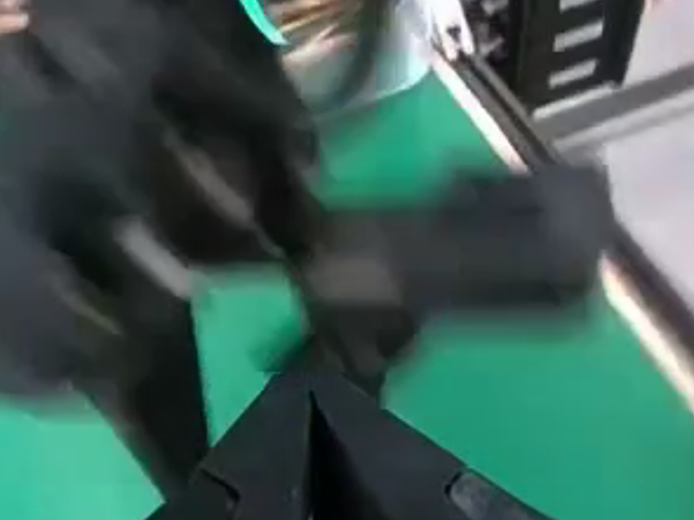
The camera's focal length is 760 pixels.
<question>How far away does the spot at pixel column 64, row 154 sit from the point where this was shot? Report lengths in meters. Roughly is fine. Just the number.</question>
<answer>0.12</answer>
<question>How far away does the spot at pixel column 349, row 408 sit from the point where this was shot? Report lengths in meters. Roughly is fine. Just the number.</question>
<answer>0.09</answer>
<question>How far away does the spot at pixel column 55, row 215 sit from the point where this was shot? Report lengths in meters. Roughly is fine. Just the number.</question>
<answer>0.12</answer>
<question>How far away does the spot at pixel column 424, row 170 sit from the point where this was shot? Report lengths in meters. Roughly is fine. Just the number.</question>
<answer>0.46</answer>
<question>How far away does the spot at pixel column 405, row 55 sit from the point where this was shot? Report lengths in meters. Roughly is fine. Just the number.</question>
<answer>0.52</answer>
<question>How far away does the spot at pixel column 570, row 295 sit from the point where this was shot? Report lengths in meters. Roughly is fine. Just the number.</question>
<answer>0.15</answer>
